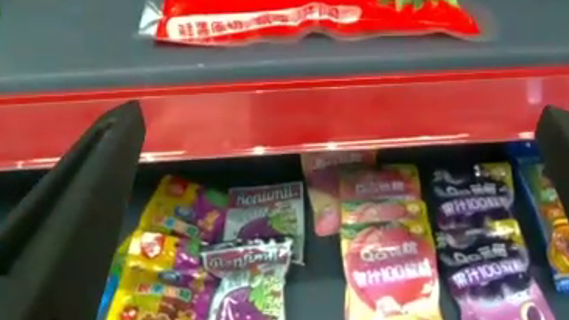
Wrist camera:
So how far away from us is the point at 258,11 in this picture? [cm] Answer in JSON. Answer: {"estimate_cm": 27.3}
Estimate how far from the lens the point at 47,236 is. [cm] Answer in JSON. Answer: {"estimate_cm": 8.8}
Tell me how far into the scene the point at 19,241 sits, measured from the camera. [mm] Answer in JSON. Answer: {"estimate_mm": 87}
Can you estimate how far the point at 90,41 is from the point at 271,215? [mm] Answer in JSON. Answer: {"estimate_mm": 434}
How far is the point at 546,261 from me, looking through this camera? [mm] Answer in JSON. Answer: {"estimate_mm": 621}
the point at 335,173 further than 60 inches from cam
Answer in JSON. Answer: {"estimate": false}
